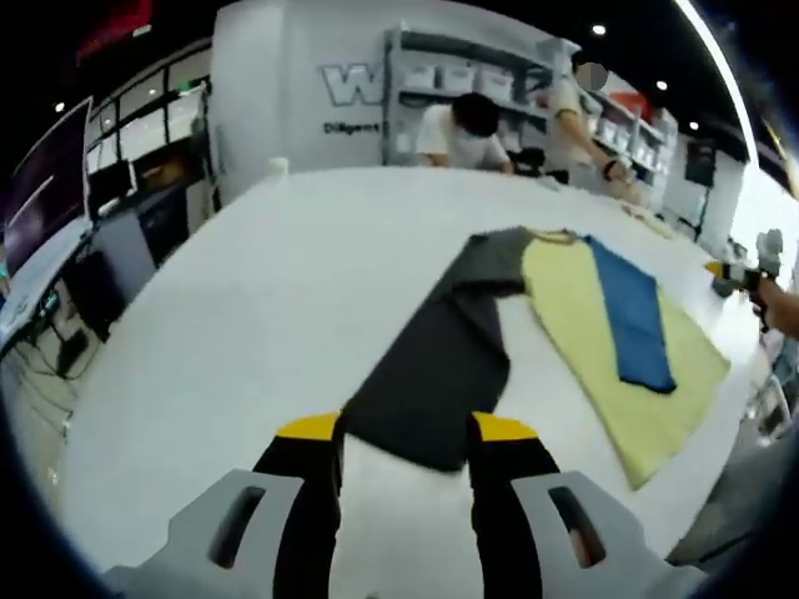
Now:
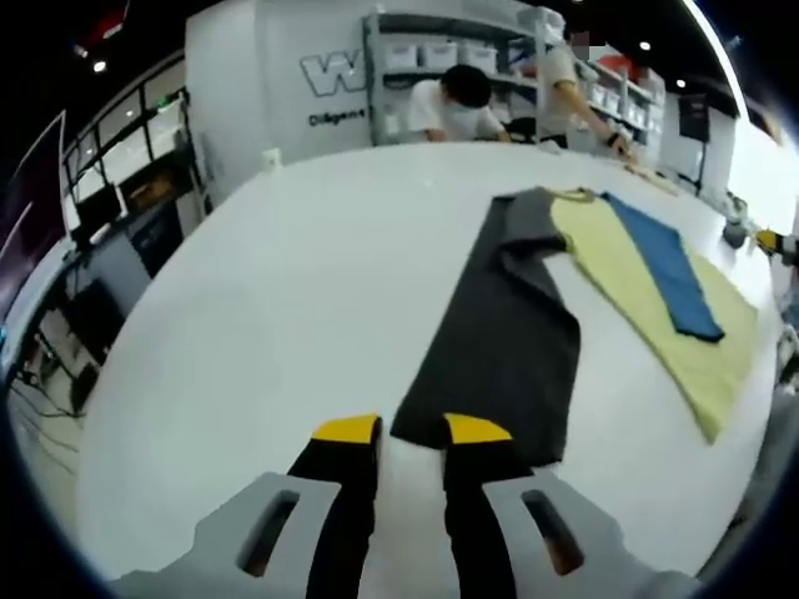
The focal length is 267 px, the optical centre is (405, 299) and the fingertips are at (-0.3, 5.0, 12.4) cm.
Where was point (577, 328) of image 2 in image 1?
[507, 369]
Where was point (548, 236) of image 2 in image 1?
[507, 279]
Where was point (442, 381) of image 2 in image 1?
[380, 398]
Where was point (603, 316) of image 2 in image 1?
[543, 358]
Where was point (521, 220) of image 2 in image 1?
[487, 260]
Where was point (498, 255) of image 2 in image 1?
[454, 292]
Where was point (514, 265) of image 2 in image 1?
[466, 303]
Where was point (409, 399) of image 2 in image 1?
[349, 411]
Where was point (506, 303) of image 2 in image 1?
[449, 338]
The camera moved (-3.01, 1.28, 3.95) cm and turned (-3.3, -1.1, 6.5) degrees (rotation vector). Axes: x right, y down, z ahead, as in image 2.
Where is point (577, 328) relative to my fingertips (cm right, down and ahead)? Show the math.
Same point in image 1: (507, 369)
Lens distortion: too large to triangulate
Estimated depth ~ 16.1 cm
Right of the camera ~ 12.3 cm
Down from the camera ~ 2.1 cm
Offset = (right, down, depth) - fingertips = (12.3, 2.1, 16.1) - (-0.3, 5.0, 12.4) = (12.6, -2.9, 3.7) cm
Between the fingers? no
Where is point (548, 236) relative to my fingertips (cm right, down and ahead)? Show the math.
Same point in image 1: (507, 279)
Lens distortion: too large to triangulate
Estimated depth ~ 24.4 cm
Right of the camera ~ 14.9 cm
Down from the camera ~ -6.6 cm
Offset = (right, down, depth) - fingertips = (14.9, -6.6, 24.4) - (-0.3, 5.0, 12.4) = (15.2, -11.6, 12.0) cm
Between the fingers? no
